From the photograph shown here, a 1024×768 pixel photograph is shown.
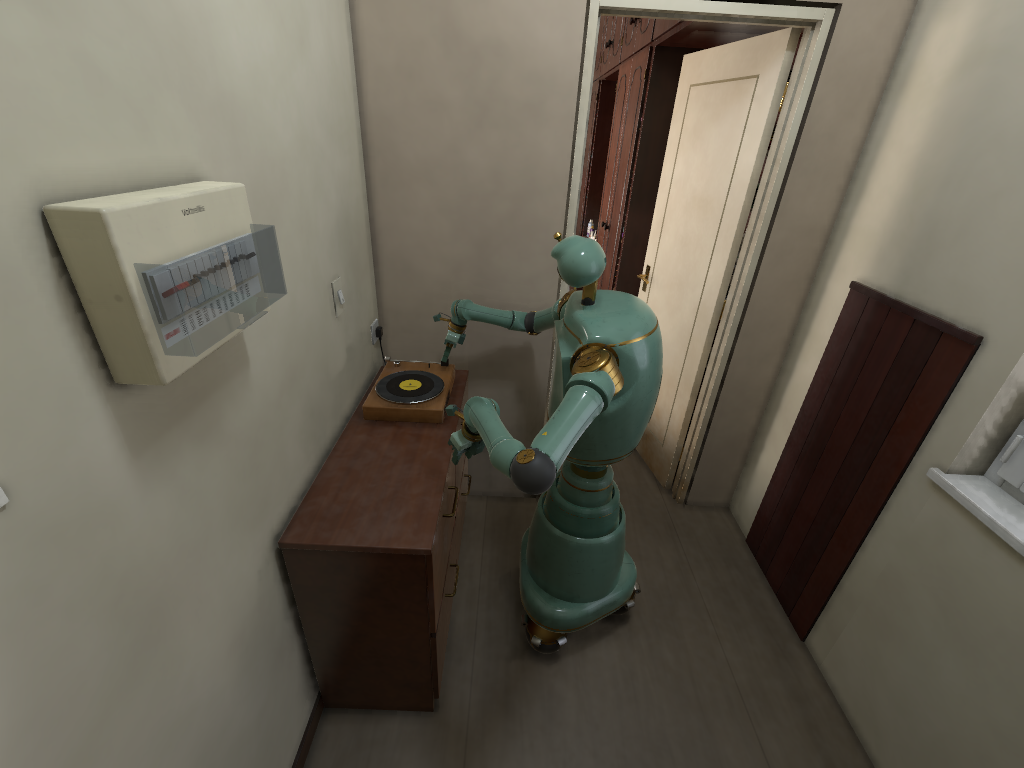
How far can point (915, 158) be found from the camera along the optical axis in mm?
1406

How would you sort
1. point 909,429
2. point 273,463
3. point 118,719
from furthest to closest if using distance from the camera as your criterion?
point 909,429
point 273,463
point 118,719

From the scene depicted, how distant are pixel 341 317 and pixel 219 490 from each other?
2.464 feet

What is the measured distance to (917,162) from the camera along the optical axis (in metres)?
1.40

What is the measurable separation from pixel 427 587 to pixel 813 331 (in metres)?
1.73

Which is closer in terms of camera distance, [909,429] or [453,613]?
[909,429]

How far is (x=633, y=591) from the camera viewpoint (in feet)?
5.94

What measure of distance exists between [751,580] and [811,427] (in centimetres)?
75.2

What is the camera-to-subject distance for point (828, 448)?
1701mm

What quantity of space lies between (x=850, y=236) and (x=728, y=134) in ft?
2.09

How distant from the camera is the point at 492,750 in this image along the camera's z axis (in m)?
1.43

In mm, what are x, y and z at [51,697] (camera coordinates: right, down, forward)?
(-586, 399, 582)

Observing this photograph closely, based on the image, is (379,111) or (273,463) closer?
(273,463)

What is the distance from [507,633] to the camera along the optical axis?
5.791ft

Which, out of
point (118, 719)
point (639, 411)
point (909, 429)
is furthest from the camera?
point (909, 429)

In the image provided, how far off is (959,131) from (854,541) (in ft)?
4.17

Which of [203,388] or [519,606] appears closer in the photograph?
[203,388]

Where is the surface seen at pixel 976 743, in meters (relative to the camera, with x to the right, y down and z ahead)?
(1.163, 0.900, 1.145)

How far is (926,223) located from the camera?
4.454ft

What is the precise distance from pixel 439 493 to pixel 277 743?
77.1cm

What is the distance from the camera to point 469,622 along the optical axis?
1796 millimetres

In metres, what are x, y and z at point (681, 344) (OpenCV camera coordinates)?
(0.850, -0.198, 2.295)

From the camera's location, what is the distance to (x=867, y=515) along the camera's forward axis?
150.5 centimetres
